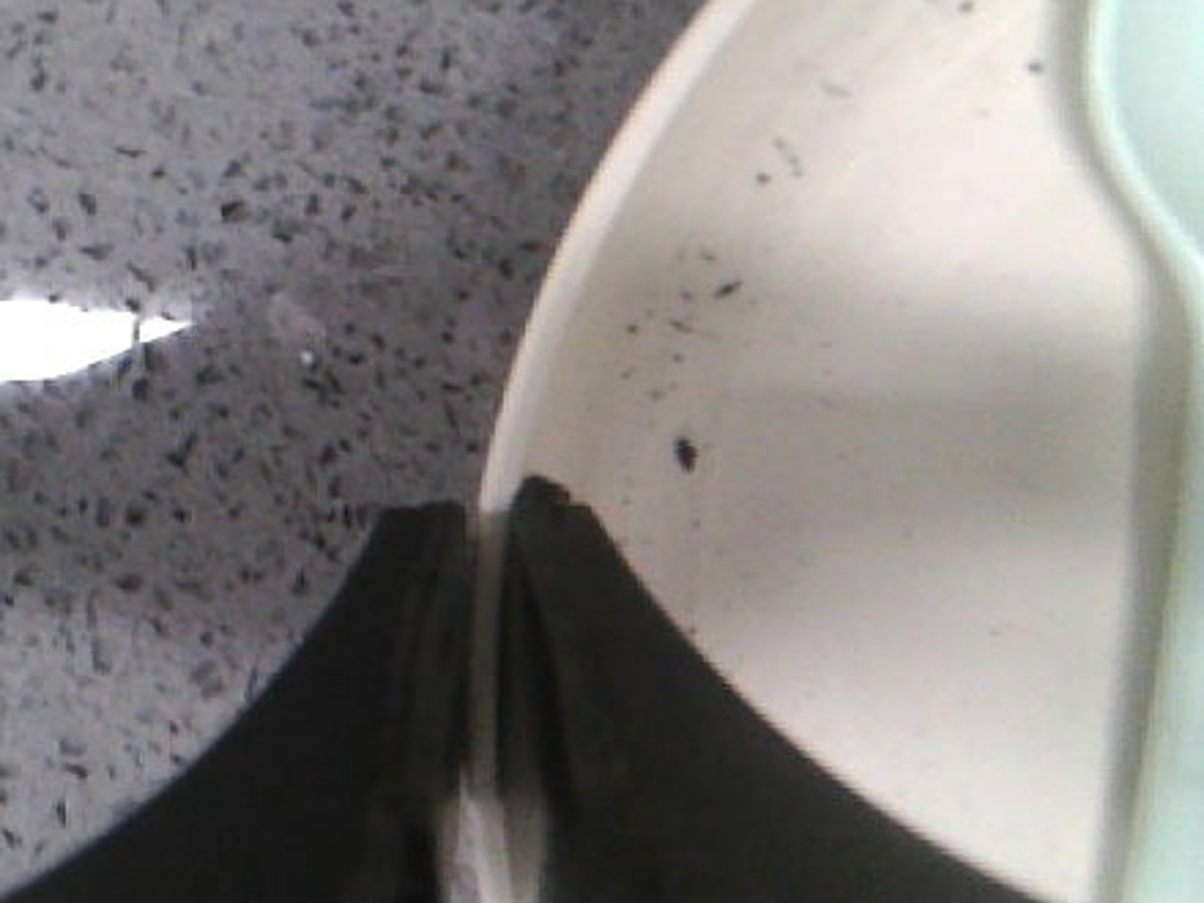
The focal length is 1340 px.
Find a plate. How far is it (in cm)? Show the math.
Location: (855, 348)
Endpoints: (578, 213), (1173, 304)
Apparent size = √((1173 - 578)² + (304 - 213)²) = 602 px
Actual size ≈ 6.6 cm
Depth = focal length × actual size / apparent size = 1340 × 6.6 / 602 = 14.7 cm
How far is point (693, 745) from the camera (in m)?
0.079
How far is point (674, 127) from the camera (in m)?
0.134
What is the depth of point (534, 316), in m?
0.137
